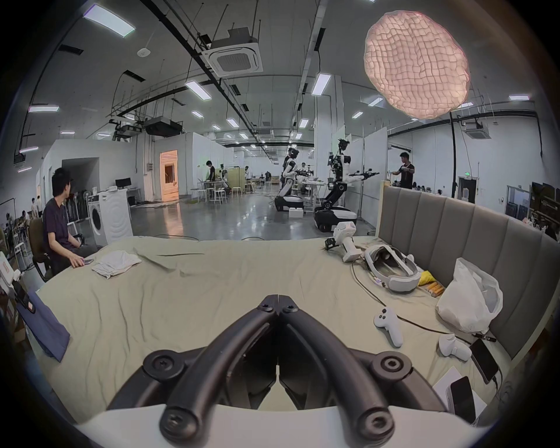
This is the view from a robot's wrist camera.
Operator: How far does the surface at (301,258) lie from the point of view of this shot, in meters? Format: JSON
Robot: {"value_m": 0.775}
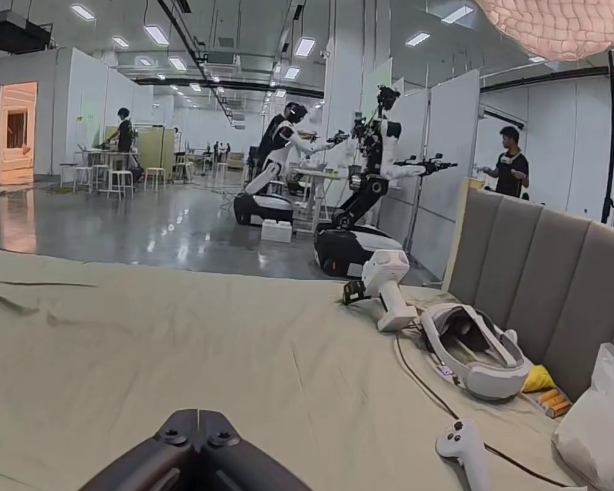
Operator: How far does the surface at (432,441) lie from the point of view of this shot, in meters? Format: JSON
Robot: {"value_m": 0.459}
